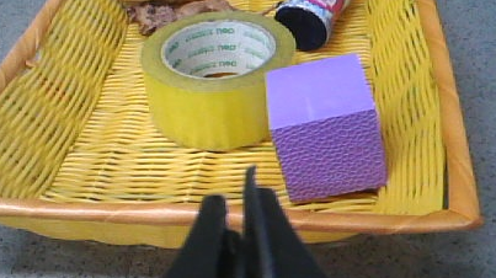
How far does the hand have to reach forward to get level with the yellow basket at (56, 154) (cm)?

~26.6cm.

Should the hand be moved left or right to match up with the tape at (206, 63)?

Left.

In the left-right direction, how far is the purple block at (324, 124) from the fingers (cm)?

4.8cm right.

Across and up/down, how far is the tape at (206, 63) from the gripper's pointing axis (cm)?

2.3cm left, 8.9cm down.

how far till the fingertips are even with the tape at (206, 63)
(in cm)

~35.1cm.

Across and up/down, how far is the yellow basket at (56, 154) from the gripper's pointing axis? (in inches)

4.8in left, 4.9in down.

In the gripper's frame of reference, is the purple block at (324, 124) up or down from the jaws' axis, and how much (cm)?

7.2cm down.

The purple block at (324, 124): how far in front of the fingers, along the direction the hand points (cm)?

~20.3cm.

